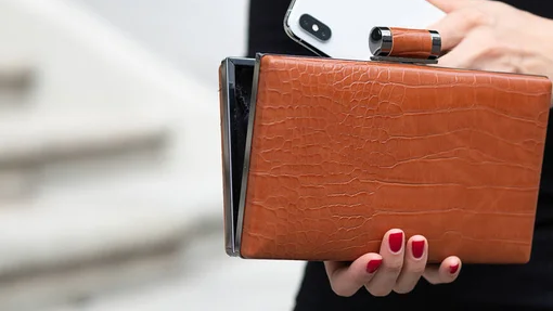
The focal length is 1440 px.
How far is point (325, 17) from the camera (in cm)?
101.1
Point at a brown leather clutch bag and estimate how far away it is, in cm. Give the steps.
Position in the image: (380, 155)
Edge pixels: (223, 152), (539, 158)
Size in the image = √((539 - 223)² + (158 - 152)²) = 316 px
True size ≈ 20.6 cm
Distance = focal length × true size / size in the image = 1440 × 20.6 / 316 = 93.9 cm
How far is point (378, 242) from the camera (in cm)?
94.5
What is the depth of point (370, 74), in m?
0.93
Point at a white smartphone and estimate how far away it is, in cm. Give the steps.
Position in the image: (349, 4)
Edge pixels: (291, 3), (444, 12)
Size in the image = √((444 - 291)² + (12 - 3)²) = 153 px
True size ≈ 10.9 cm
Distance = focal length × true size / size in the image = 1440 × 10.9 / 153 = 102.6 cm
